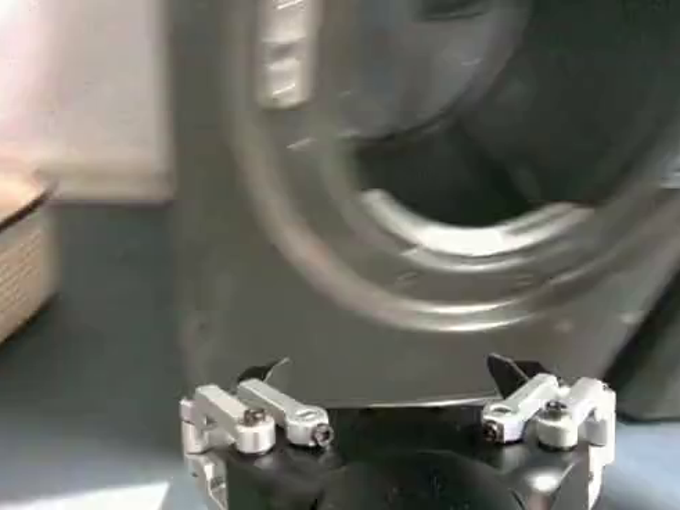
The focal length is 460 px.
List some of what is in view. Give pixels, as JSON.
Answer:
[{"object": "dryer", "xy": [227, 297]}]

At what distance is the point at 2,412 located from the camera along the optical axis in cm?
64.8

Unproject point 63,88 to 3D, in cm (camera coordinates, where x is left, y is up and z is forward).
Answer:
(57.7, 34.9, 98.9)

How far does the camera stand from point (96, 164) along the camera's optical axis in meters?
1.089

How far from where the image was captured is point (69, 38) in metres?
0.943

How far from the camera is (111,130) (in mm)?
1054

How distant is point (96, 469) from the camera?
1.922 feet

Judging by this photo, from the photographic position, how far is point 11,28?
3.007 feet

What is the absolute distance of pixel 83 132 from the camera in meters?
1.046

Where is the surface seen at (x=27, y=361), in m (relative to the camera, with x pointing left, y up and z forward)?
(0.473, -0.161, 0.720)

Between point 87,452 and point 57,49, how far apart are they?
789 mm

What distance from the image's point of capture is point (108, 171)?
1.100 metres
